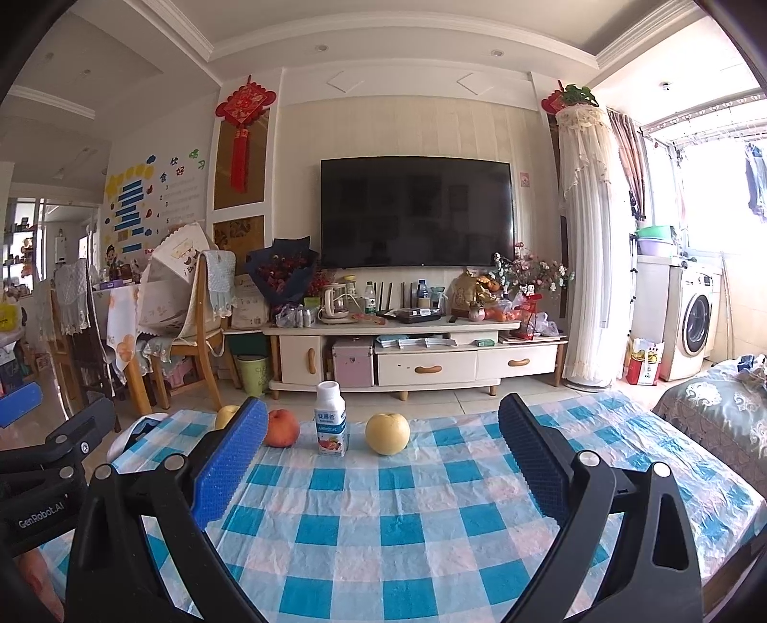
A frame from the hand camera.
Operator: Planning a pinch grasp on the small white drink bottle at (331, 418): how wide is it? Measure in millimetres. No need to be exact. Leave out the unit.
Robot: 55
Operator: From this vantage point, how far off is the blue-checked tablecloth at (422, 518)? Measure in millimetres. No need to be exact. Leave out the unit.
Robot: 335
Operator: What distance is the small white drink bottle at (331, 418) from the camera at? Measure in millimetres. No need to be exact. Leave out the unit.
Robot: 475
